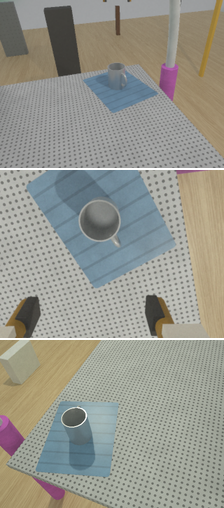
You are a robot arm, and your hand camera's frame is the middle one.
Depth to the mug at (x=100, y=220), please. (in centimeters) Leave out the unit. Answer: 51.4
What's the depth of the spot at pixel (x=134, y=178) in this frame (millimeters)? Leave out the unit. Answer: 487
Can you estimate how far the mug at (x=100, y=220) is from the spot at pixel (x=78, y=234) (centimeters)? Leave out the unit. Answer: 6.7
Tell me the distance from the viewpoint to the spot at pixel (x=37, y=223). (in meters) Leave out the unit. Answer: 0.521
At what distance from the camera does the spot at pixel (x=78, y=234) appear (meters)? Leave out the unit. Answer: 0.529
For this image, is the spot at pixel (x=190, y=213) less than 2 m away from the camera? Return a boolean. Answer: True
